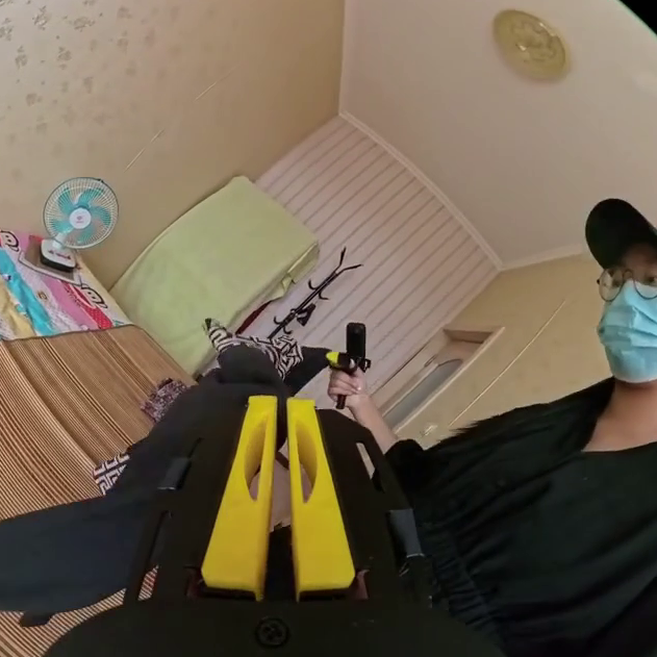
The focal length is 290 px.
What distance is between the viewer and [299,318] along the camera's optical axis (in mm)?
2451

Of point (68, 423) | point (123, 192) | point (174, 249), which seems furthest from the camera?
point (174, 249)

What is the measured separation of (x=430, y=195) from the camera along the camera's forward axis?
109.39 inches

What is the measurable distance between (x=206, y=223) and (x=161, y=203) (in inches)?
16.60

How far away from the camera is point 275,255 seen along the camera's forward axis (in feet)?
7.638

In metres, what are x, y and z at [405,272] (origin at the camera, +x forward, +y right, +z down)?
(2.684, 0.706, -0.529)

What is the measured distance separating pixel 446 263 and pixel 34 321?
298.7 centimetres

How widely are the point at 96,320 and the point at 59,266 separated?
0.416m

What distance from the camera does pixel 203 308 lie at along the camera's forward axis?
6.956ft

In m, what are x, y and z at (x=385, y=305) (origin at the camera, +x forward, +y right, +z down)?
(2.648, 0.514, -0.215)

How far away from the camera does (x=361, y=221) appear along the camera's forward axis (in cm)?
269.8

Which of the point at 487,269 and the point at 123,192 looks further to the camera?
the point at 487,269

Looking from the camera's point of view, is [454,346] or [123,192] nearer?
[123,192]

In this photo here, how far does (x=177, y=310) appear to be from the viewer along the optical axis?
2.077m

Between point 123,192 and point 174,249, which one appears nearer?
point 123,192

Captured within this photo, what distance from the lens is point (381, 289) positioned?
265.0 cm

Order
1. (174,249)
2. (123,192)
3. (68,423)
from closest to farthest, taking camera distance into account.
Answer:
1. (68,423)
2. (123,192)
3. (174,249)

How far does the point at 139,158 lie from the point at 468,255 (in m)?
2.803

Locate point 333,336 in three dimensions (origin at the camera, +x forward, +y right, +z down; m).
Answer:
(2.579, 0.048, 0.069)

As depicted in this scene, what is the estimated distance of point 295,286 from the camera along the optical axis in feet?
8.452

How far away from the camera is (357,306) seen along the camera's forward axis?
2.620m

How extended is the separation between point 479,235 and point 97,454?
3.277 meters

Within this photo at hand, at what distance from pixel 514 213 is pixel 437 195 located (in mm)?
824
